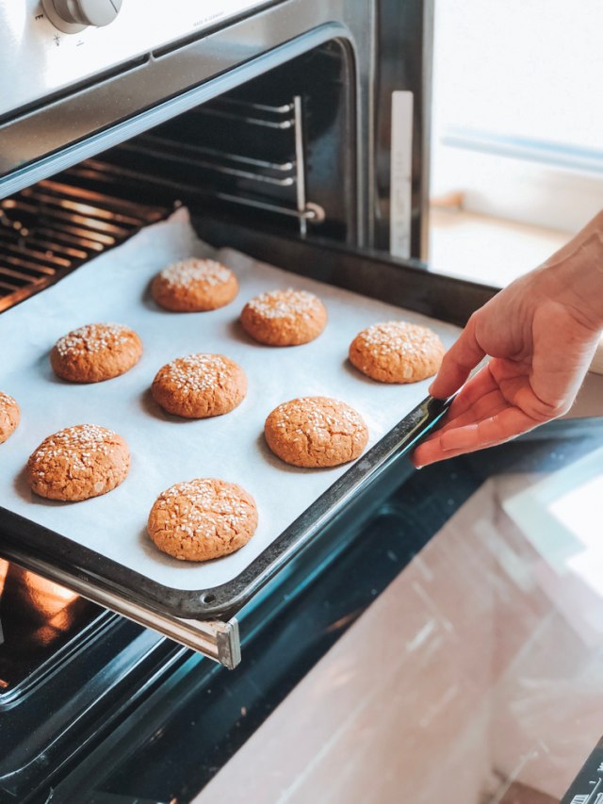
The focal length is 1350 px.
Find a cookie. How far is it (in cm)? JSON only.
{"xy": [203, 519], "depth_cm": 83.2}
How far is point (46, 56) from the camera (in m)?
0.751
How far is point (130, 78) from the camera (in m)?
0.811
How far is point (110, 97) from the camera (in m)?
0.806
